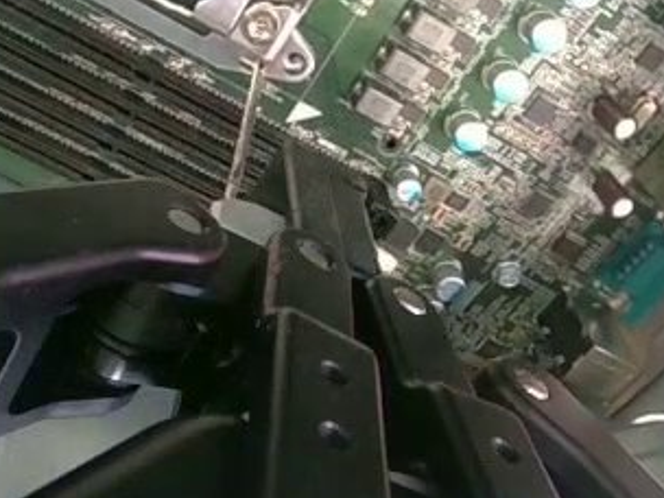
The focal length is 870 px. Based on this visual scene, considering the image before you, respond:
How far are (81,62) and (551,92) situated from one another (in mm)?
115

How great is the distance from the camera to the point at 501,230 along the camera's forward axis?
0.786 ft

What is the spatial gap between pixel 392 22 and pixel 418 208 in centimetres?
5.1

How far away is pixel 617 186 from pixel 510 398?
0.13 metres

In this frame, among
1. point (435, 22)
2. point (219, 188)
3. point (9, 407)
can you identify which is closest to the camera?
point (9, 407)

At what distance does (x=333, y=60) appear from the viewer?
0.687ft

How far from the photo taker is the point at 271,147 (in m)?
0.22

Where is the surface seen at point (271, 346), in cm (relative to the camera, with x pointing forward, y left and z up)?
(9.4, 0.7, -1.1)

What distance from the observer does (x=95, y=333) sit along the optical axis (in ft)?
0.35

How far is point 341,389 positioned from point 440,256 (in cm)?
15.4

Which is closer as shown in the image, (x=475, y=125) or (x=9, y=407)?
(x=9, y=407)

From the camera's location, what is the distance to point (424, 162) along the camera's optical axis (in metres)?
0.23

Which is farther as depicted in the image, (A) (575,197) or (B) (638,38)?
(A) (575,197)

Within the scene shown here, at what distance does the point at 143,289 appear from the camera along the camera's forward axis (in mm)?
103

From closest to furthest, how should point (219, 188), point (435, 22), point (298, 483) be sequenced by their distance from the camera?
point (298, 483) < point (435, 22) < point (219, 188)

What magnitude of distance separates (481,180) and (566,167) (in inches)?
0.87

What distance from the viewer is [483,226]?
0.781ft

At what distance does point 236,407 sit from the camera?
9.4 centimetres

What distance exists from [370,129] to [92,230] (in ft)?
0.43

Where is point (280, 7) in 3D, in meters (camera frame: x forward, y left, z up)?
(0.196, 0.012, 0.055)

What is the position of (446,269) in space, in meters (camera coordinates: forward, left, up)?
(0.240, -0.031, -0.006)

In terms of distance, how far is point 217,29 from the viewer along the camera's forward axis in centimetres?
19.6

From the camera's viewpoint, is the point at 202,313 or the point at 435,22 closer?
the point at 202,313
